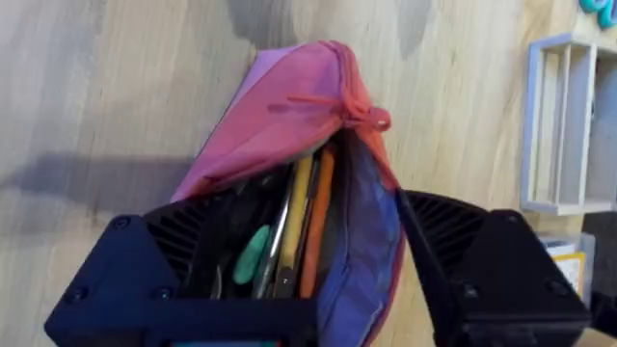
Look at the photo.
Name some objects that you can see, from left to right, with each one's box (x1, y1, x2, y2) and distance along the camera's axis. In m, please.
silver pen: [252, 165, 296, 299], 0.236 m
orange pen: [300, 144, 335, 298], 0.246 m

